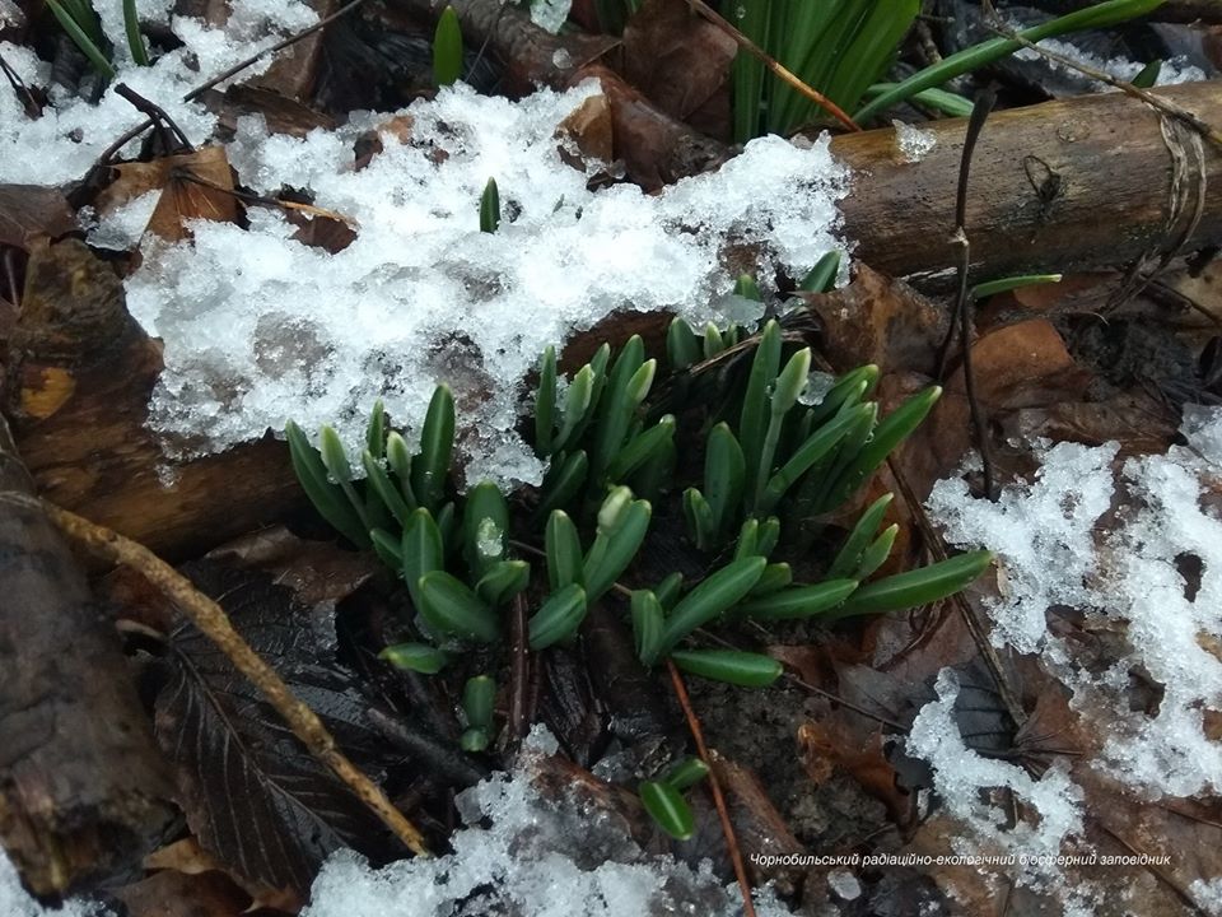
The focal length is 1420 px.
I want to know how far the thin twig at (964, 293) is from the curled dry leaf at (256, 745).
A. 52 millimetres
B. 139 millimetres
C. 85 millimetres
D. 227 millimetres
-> D
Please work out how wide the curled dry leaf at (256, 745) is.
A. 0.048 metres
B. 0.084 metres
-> A
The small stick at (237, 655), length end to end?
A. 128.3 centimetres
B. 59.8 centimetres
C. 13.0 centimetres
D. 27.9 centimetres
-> C
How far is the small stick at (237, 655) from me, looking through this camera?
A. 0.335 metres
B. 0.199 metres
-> A
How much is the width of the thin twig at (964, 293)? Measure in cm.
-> 0.3 centimetres
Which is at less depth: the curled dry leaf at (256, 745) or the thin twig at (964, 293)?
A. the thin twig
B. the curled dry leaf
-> B
